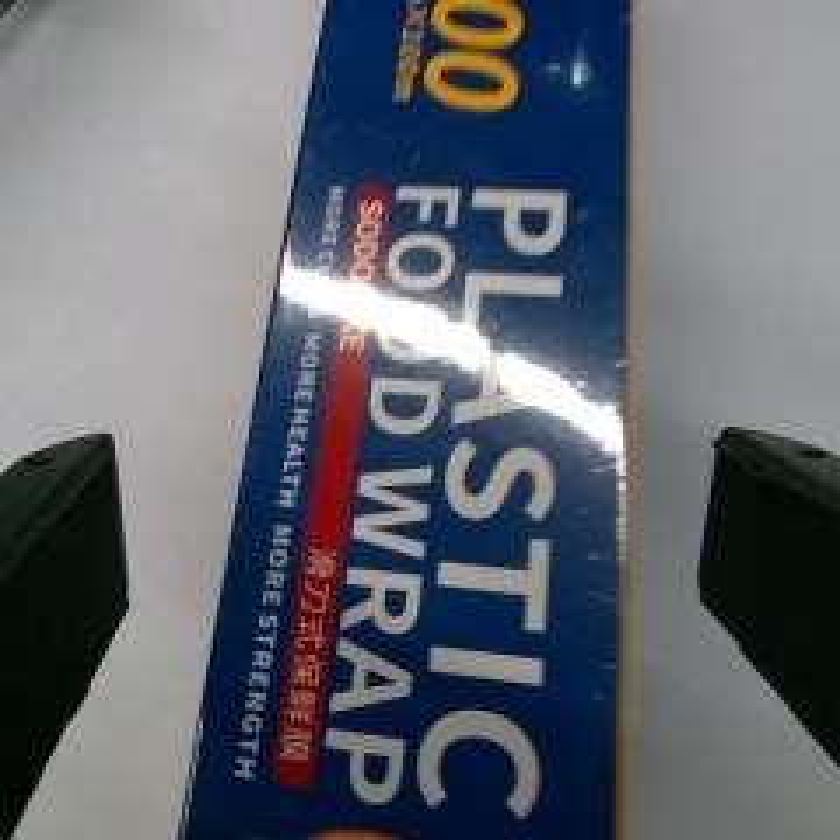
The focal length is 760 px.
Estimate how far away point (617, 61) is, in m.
0.12
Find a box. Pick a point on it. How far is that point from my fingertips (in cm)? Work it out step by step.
Where the fingertips would meet: at (408, 464), depth ≈ 11.2 cm
Box: at (407, 708), depth ≈ 9.3 cm
Ahead = object depth − fingertip depth = 9.3 − 11.2 = -1.9 cm
Right of the fingertips ≈ -0.2 cm
Down from the fingertips ≈ 2.9 cm
Total distance = √(ahead² + right² + down²) = √((-1.9)² + (-0.2)² + 2.9²) = 3.5 cm
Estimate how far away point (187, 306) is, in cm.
17.8
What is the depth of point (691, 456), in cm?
15.5
